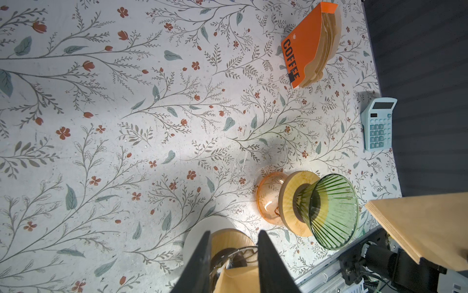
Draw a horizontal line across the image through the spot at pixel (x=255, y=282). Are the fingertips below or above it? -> The fingertips appear above the spot at pixel (x=255, y=282) in the image.
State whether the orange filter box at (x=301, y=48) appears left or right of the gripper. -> To bring the tool in line with the orange filter box at (x=301, y=48), nudge it right.
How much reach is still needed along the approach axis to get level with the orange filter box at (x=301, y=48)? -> Looking down the gripper's axis, the fingertips are behind the orange filter box at (x=301, y=48) by 35.0cm.
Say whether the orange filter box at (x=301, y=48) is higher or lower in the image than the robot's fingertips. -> The orange filter box at (x=301, y=48) is higher in the image.
